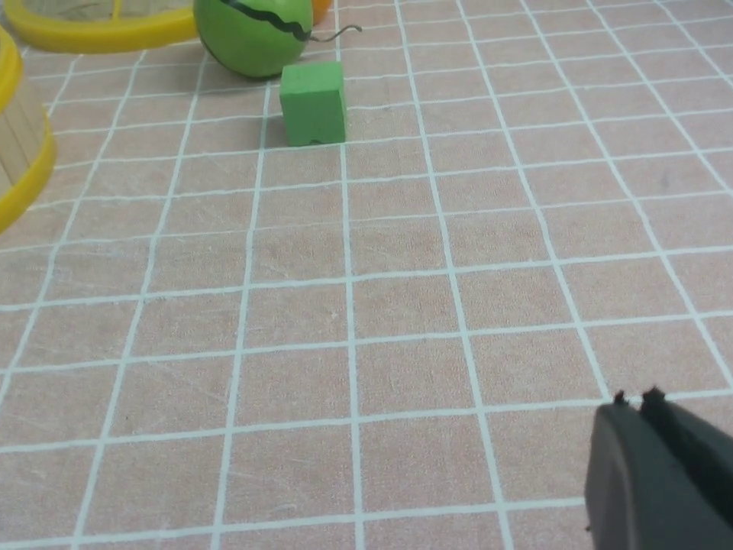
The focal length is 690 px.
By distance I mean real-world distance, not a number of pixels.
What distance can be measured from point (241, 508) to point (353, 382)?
68 millimetres

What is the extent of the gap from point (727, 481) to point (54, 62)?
551 millimetres

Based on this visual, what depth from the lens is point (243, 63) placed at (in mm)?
466

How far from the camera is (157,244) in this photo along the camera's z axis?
0.362 m

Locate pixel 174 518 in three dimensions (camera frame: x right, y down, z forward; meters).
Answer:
(-0.068, 0.087, 0.246)

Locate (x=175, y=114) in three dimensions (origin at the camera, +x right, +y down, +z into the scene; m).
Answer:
(-0.126, -0.105, 0.458)

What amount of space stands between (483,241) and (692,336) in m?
0.104

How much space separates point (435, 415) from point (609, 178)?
7.31 inches

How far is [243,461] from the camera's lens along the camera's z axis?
26.2cm

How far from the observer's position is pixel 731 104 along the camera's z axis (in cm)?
42.8

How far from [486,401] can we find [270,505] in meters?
0.093

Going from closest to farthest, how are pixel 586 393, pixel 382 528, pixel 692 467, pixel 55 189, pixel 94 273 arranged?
pixel 692 467 < pixel 382 528 < pixel 586 393 < pixel 94 273 < pixel 55 189

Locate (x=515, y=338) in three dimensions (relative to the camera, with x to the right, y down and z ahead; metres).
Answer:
(0.064, 0.028, 0.299)

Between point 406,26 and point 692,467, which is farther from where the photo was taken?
point 406,26

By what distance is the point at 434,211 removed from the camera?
1.208ft

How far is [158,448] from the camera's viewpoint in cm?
26.8

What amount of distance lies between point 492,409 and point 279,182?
7.51 inches

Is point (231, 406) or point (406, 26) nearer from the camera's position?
point (231, 406)

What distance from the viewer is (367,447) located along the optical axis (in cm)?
26.3

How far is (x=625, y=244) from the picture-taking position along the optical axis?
34.0cm

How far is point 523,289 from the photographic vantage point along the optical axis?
321mm

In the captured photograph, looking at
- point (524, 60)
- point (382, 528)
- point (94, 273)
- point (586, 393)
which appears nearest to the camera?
point (382, 528)
